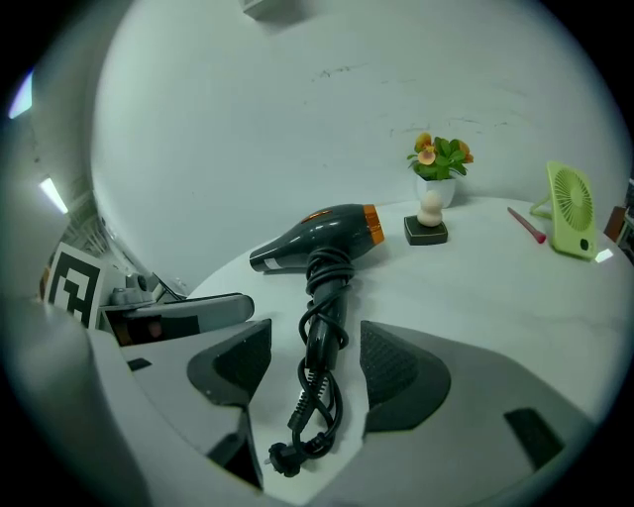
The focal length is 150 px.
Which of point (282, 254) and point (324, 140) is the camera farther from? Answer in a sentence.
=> The more distant is point (324, 140).
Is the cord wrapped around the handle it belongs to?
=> Yes, the black cord is wound around the handle.
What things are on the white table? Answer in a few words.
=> Hair dryer, potted flower, sponge on a dark base, green fan, red stick-like object
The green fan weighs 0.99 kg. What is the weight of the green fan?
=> The green fan weighs 0.99 kg.
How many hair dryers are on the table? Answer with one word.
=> One
